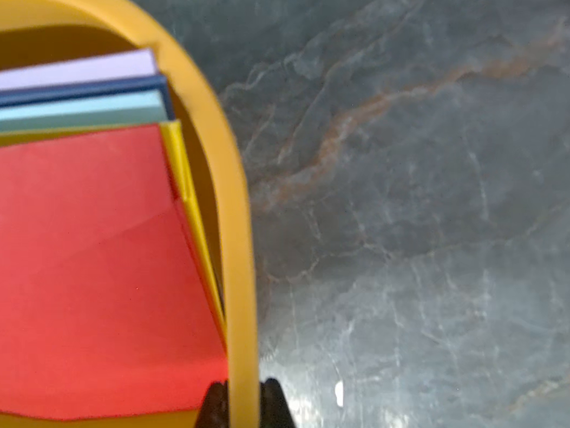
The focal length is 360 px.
**Question:** please estimate depth for the surface at (534, 170)
**Answer:** 13.1 centimeters.

**Question:** Tell me the distance from the camera to the surface at (256, 182).
**Answer:** 13.5 centimeters.

**Question:** Tell me how far into the scene the surface at (356, 360) sits, measured from the camera.
**Answer:** 14.3 centimeters.

**Question:** Measure the straight-line distance from the surface at (356, 360) to the surface at (534, 170).
**Answer:** 8.6 centimeters.

